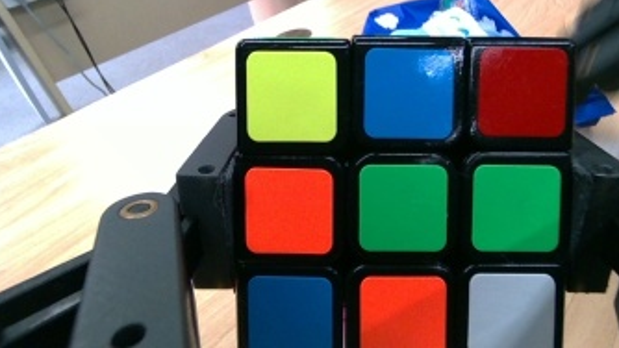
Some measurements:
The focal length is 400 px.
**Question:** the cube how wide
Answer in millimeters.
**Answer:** 15 millimeters

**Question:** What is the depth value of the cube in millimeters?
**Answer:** 72 millimeters

